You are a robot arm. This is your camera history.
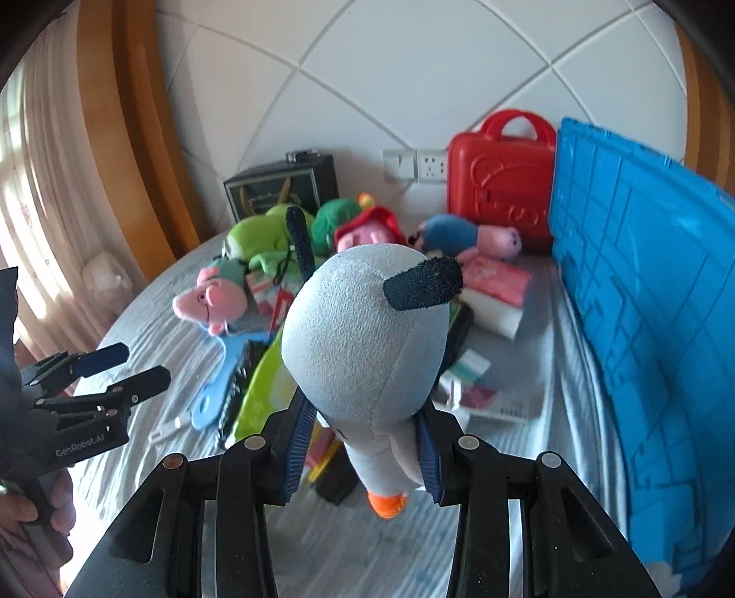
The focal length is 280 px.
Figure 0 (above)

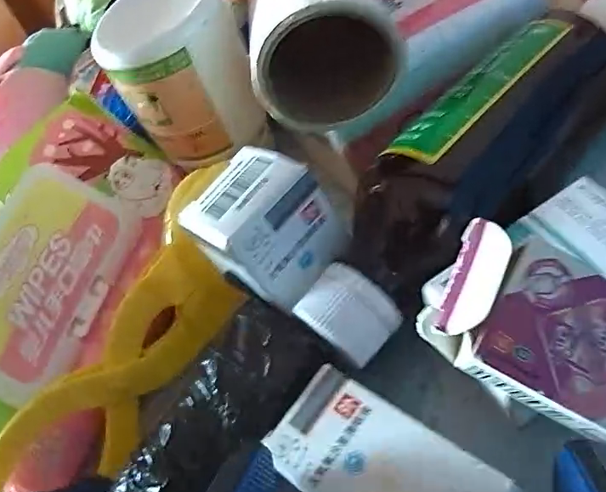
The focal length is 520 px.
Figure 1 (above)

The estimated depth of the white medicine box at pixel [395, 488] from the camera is 10.7 cm.
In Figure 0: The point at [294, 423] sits 8.7 cm from the camera.
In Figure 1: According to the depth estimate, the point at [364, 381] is 16.0 cm from the camera.
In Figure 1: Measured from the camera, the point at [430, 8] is 19.1 cm away.
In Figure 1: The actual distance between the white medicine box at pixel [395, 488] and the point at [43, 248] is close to 16.5 cm.
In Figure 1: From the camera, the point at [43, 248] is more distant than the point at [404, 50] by 5.1 cm.
